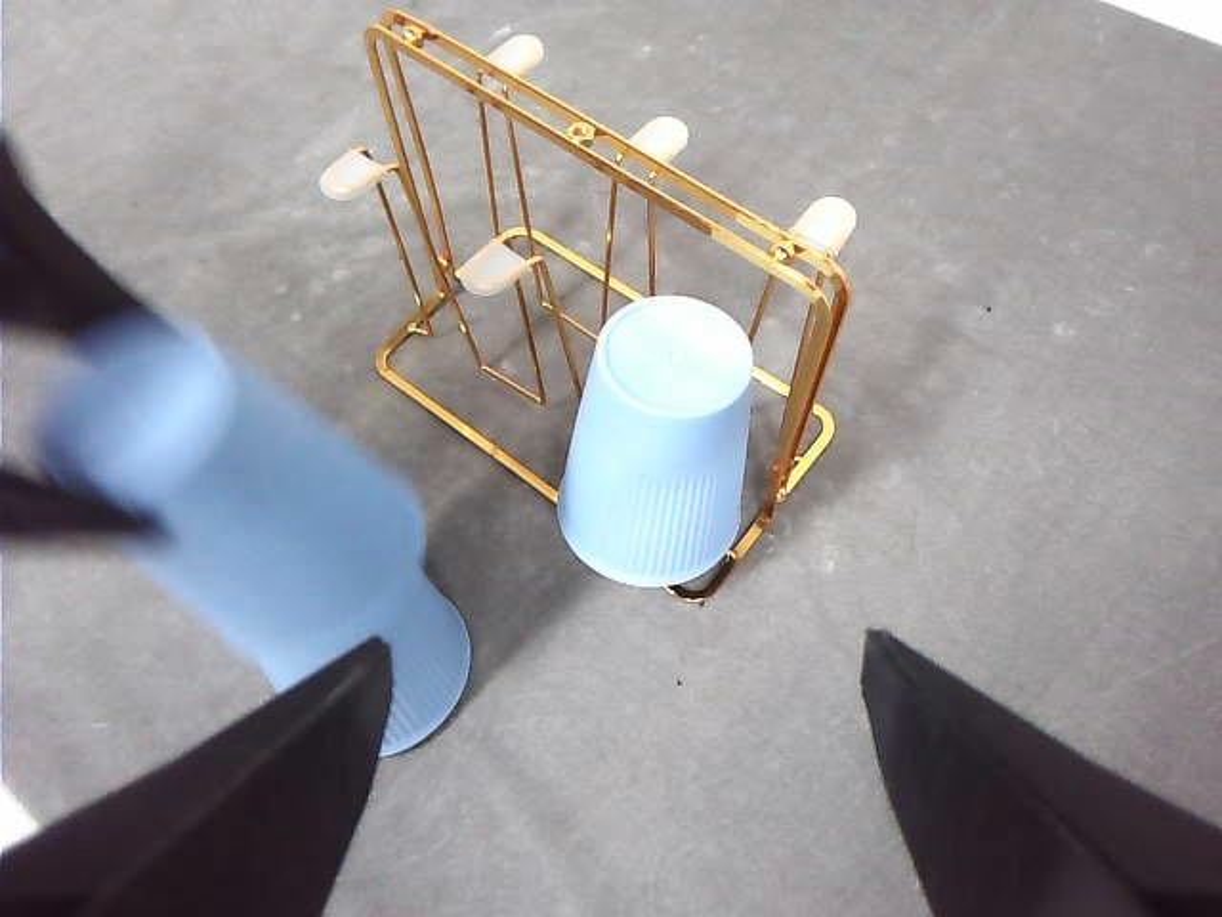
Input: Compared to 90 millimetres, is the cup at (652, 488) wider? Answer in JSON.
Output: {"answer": false}
